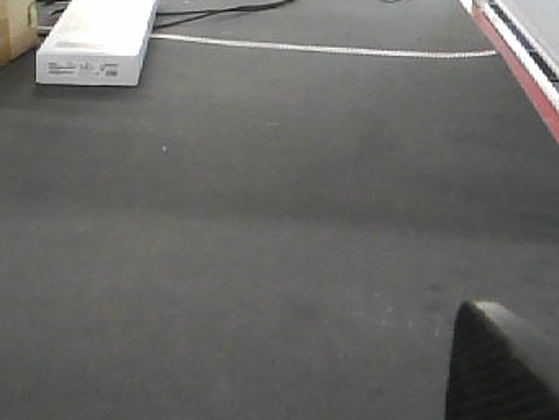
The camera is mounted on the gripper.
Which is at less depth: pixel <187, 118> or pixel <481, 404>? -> pixel <481, 404>
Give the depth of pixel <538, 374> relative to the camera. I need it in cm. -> 9.9
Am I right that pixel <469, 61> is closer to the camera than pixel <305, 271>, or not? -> No
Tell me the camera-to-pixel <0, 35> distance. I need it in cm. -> 111.2
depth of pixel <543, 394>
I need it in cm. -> 9.5
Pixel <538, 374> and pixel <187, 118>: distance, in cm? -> 91.4
